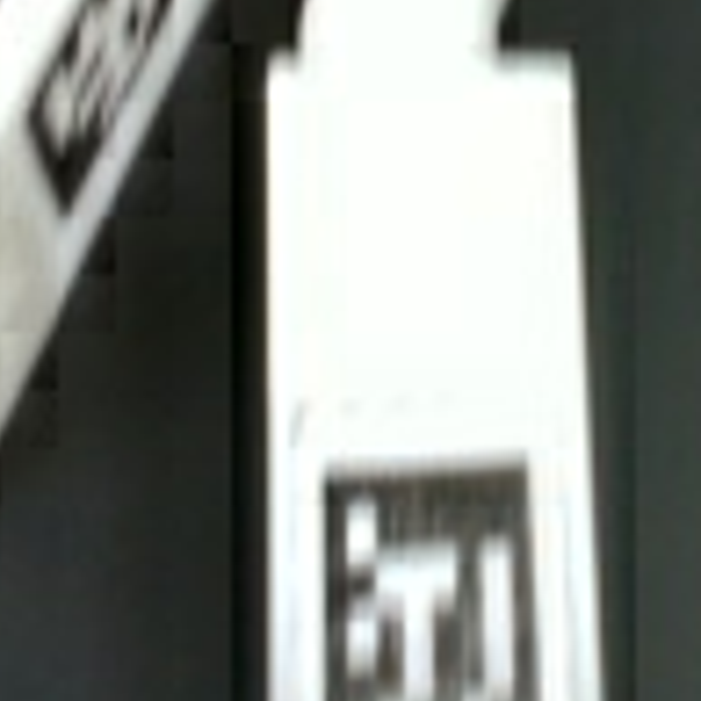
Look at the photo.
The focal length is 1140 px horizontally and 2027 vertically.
How far from the camera would you say the point at 343,682 is? Measure in centimetres. Reply in plain English.
=> Its depth is about 10.3 centimetres.
What's the front-to-back distance from the point at 487,112 to the point at 646,682, relative to the camera? Measure in centimetres. Reply in plain English.
=> Around 2.2 centimetres deeper.
What's the depth to the point at 386,220? Measure in centimetres. Reply in plain English.
=> About 11.0 centimetres from the camera.
